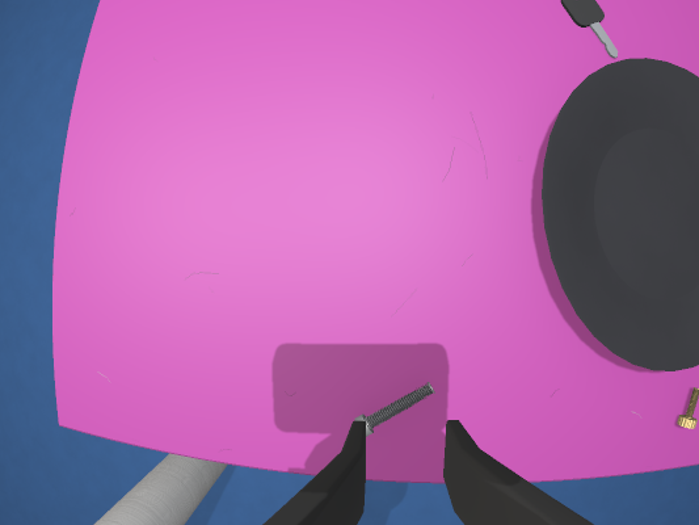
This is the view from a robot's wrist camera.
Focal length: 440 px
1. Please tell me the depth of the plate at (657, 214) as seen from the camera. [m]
0.227m
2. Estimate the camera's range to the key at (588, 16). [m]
0.230m
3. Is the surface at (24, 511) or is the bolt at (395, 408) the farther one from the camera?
The surface at (24, 511)
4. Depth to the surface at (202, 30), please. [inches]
9.7in
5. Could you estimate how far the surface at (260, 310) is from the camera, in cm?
24.4cm
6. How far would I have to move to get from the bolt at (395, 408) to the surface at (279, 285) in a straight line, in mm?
94mm
